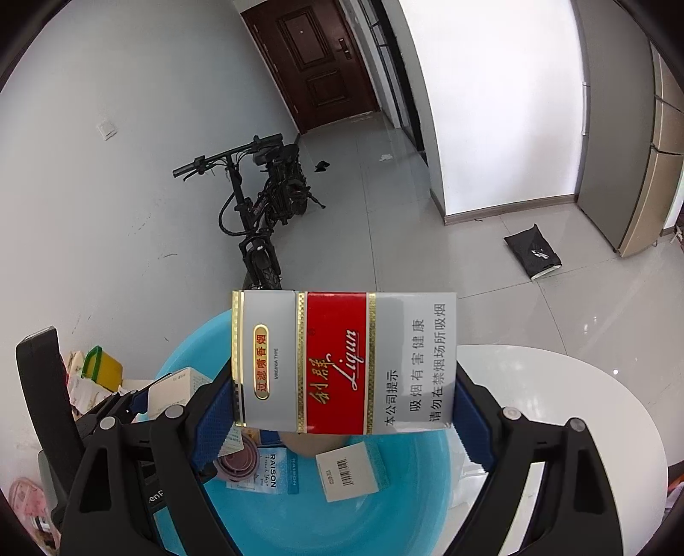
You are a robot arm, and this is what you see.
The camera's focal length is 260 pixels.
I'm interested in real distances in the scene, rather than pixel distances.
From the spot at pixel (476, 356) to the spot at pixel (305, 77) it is 380.8 cm.
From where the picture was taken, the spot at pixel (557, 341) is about 78.6 cm away.
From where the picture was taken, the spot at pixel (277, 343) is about 9.2 cm away.
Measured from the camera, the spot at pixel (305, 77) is 266.8 cm away.
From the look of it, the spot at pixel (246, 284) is 158.4 cm from the camera.
